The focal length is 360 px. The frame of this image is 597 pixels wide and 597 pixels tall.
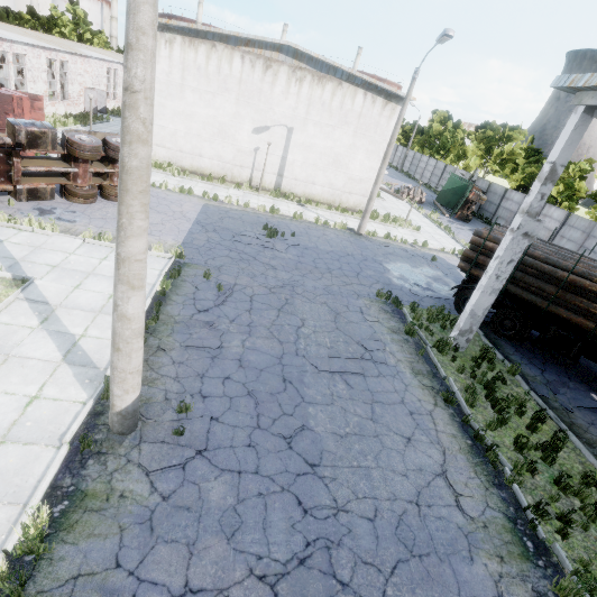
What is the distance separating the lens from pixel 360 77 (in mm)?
22500

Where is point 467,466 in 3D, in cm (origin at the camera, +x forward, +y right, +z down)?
(819, 377, 374)

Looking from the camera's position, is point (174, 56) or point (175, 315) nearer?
point (175, 315)

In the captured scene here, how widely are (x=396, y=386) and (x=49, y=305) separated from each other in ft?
31.0

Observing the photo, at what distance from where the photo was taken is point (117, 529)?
17.6 ft

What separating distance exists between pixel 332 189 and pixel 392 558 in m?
23.4

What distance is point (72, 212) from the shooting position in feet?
47.1

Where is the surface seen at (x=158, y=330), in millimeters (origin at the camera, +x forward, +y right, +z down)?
(9435, -3698, 835)

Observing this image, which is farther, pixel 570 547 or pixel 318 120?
pixel 318 120

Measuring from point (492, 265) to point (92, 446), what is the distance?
11424mm

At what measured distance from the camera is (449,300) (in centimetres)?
1653

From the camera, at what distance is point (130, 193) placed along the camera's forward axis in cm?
453

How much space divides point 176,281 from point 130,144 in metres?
7.96

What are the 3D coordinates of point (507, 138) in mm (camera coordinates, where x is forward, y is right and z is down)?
(45854, 26643, -20439)

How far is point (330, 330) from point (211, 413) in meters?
5.20

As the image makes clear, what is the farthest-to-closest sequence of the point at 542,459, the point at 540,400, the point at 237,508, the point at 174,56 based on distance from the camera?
the point at 174,56 > the point at 540,400 > the point at 542,459 > the point at 237,508

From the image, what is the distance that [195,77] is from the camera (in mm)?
21820

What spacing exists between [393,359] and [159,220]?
11.7 metres

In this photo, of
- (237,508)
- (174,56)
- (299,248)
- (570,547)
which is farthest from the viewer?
(174,56)

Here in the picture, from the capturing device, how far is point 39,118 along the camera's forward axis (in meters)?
18.7

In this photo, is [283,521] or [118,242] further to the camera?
[283,521]

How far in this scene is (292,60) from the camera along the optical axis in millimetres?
21774

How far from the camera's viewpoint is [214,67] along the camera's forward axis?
21645mm
